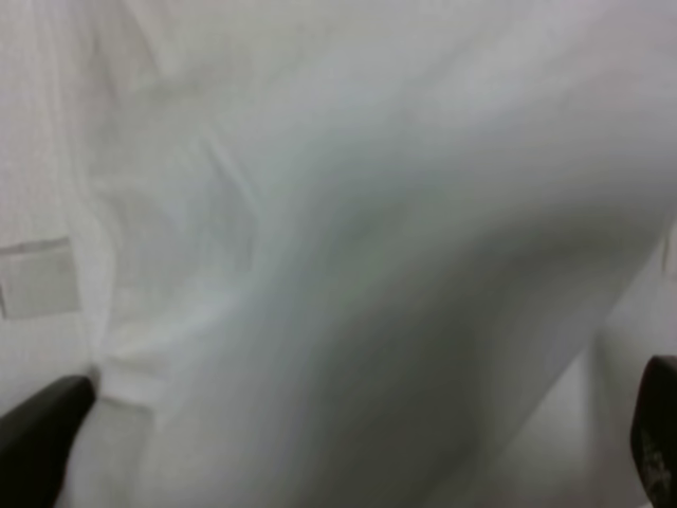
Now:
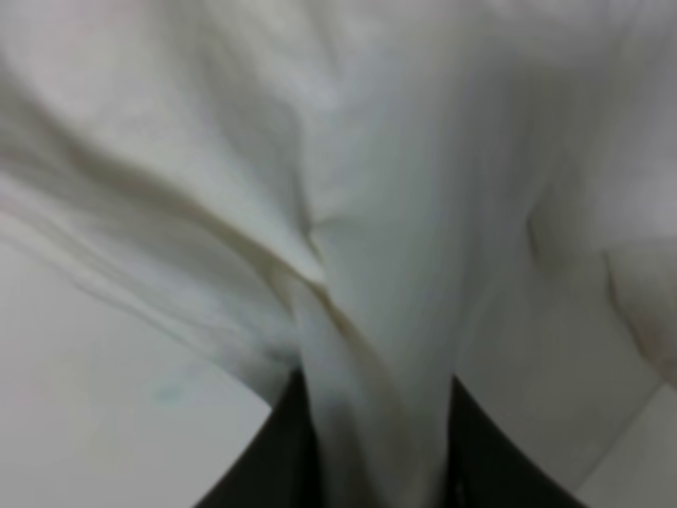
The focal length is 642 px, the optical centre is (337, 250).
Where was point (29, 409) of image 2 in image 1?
out of view
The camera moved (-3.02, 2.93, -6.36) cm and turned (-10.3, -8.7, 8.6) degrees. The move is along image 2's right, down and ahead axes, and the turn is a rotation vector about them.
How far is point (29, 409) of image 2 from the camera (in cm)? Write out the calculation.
Match in image 1: out of view, so can't triangulate
Depth ≈ 18.3 cm
